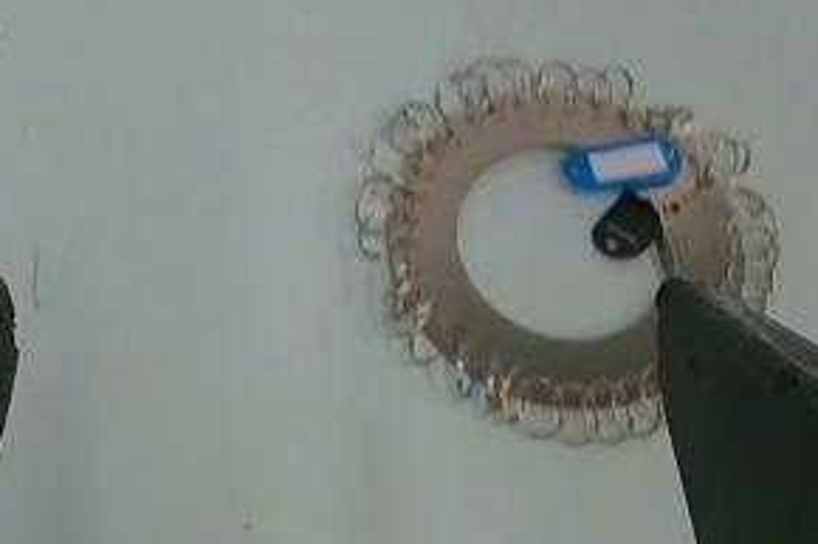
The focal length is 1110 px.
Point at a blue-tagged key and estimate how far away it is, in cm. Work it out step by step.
Pixel: (624, 164)
Edges: (565, 163), (681, 163)
Apparent span = 681 − 565 = 116 px
Physical span ≈ 4.8 cm
Depth = focal length × physical span / apparent span = 1110 × 4.8 / 116 = 45.9 cm
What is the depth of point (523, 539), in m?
0.37
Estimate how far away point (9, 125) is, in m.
0.44
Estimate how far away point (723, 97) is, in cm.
47.7
